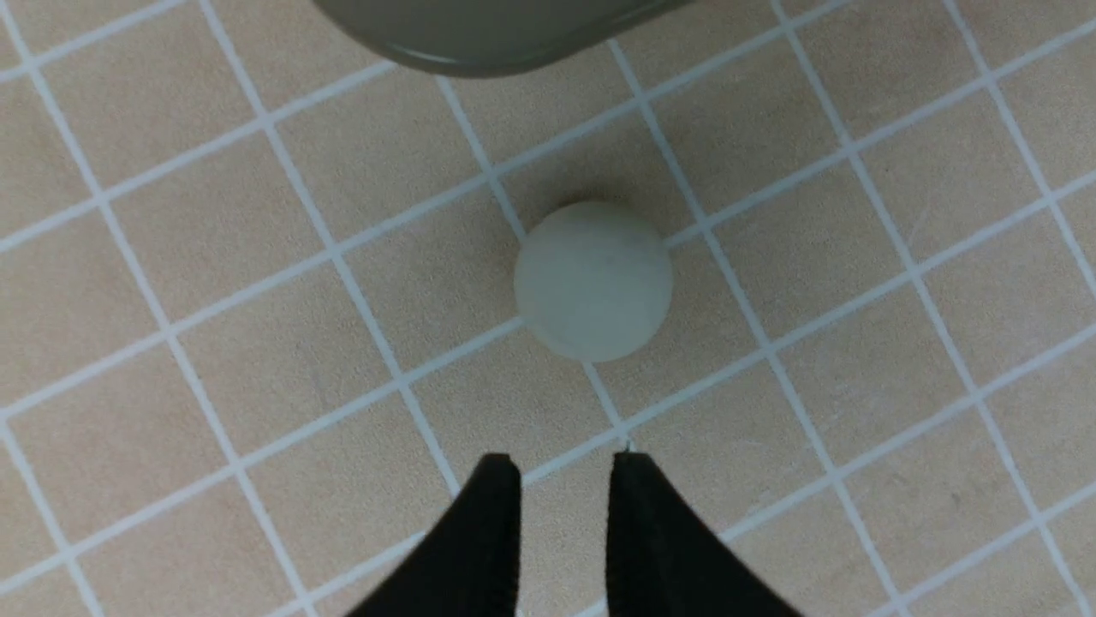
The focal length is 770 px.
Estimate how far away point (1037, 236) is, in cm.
22.8
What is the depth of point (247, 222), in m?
0.209
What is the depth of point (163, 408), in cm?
20.4
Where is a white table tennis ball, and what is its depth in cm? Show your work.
Location: (595, 271)
Edges: (593, 201), (593, 361)
Size in pixels = 361 - 201 = 160 px
Real size: about 3.9 cm
Depth = focal length * real size / size in pixels = 770 * 3.9 / 160 = 18.8 cm
